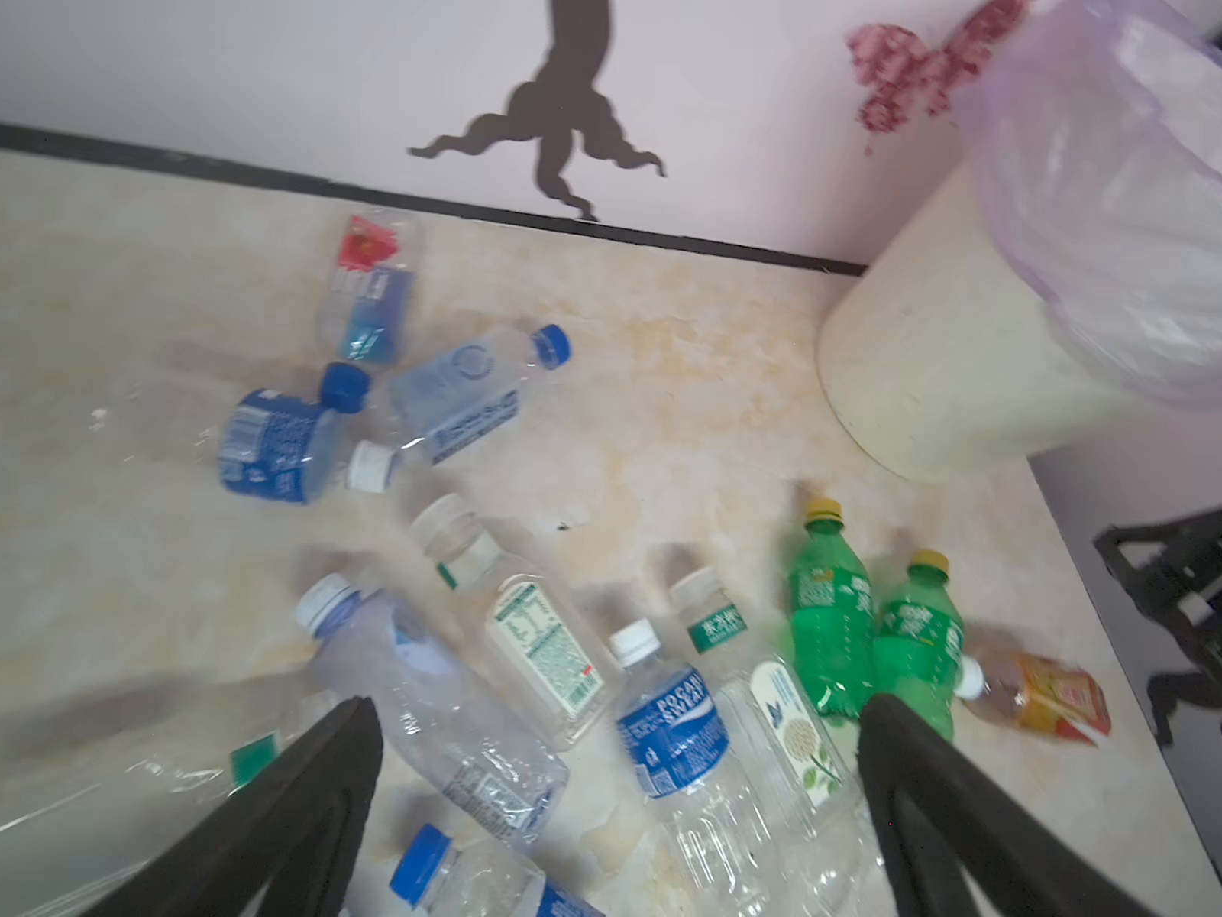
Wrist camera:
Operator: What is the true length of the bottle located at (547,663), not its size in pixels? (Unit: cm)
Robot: Roughly 16.0 cm at its longest.
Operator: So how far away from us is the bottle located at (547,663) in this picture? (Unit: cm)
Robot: Maybe 30.2 cm.
